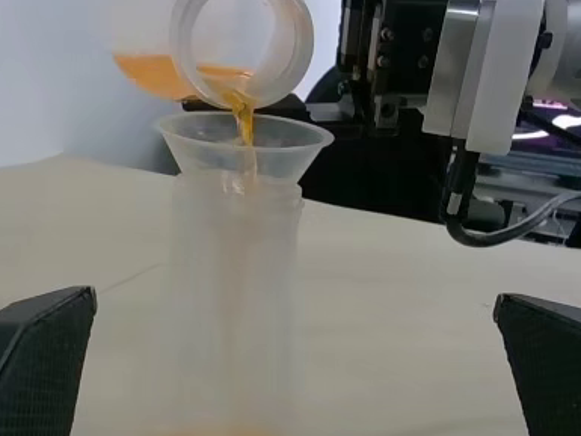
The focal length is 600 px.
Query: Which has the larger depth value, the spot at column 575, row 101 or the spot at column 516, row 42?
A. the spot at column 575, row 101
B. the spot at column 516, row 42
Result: A
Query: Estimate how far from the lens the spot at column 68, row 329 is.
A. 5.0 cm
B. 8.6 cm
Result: B
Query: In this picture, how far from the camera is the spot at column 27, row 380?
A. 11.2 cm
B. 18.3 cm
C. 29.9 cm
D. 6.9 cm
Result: D
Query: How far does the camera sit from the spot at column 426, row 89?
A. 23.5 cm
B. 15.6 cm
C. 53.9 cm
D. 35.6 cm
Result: A
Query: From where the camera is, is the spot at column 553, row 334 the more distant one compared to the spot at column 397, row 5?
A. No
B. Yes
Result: A
